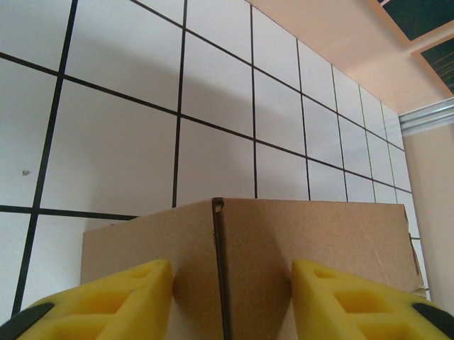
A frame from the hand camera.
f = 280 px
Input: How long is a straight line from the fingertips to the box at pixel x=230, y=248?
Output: Roughly 1.7 centimeters.
